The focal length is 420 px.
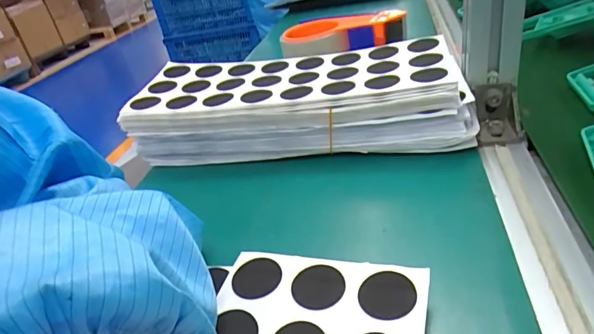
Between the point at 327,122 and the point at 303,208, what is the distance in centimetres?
7.7

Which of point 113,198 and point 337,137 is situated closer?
point 113,198

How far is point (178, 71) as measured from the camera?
18.00 inches

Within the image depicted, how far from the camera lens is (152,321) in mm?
164

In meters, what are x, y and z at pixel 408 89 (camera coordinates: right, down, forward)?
(0.090, -0.063, 0.341)

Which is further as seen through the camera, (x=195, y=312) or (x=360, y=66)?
(x=360, y=66)

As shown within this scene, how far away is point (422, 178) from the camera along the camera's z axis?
33.2 centimetres

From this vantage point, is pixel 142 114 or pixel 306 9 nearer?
pixel 142 114

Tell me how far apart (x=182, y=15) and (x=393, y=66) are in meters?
2.620

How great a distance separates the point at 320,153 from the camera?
37.8 centimetres

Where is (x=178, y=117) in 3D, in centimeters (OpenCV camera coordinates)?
(-10.7, -4.5, 38.3)

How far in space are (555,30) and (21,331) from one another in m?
0.609

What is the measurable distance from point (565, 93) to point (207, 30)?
2476mm

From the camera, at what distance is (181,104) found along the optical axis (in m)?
0.399

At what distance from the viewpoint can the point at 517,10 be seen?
370 millimetres

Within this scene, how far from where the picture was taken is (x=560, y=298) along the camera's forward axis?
0.221m

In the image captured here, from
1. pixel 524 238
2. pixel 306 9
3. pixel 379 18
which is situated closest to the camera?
pixel 524 238

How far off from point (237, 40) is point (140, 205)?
2.434m

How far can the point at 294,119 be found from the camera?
36.5 cm

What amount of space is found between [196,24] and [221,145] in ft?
8.220

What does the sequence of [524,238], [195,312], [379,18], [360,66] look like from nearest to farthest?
[195,312] → [524,238] → [360,66] → [379,18]

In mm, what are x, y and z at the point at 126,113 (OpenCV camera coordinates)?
(-158, -50, 392)

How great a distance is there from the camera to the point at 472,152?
0.337 metres
